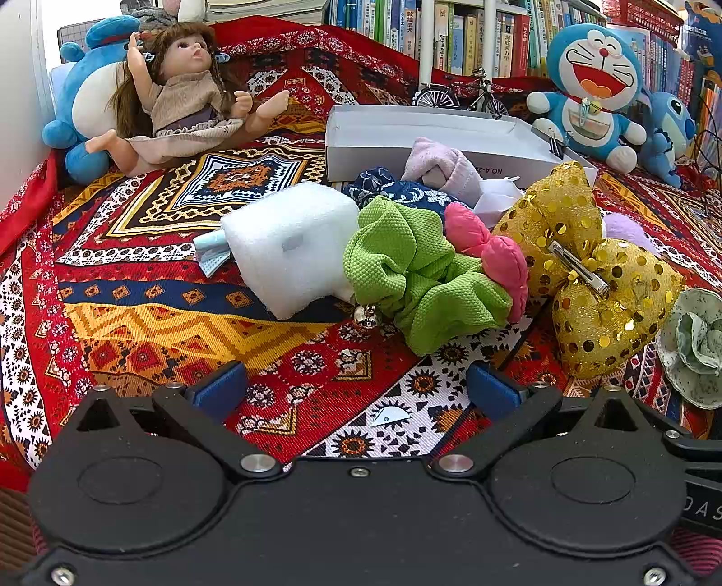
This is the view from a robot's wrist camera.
Find the distance between the point at (309,261) and the camera. (in millimetres)
Looks like 157 millimeters.

What's the distance to the point at (423,133) from the camera position? (in millimetres)
429 millimeters, roughly.

Give me the range from the camera to the point at (359,15). (in millimetres)
Maybe 408 millimeters.

Judge whether the point at (273,560) lies more than 75 millimeters away from the camera. Answer yes or no.
No.

